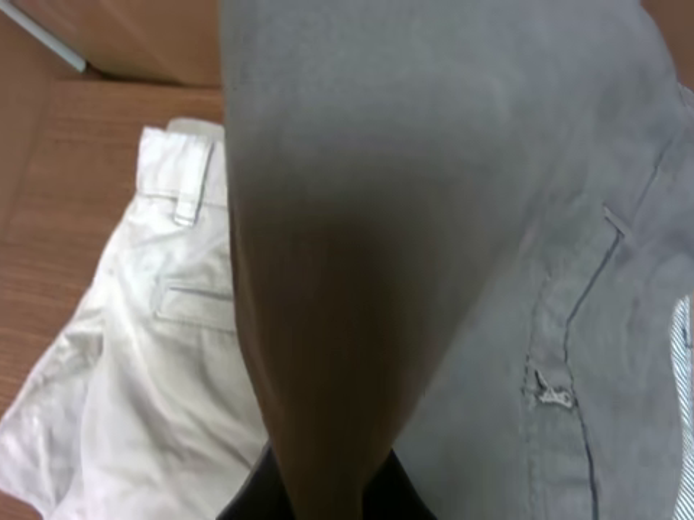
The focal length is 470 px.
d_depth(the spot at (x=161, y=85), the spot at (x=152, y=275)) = 8.1 centimetres
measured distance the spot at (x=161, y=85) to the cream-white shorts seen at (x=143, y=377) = 22.0 centimetres
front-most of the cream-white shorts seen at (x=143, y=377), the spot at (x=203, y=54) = the cream-white shorts seen at (x=143, y=377)
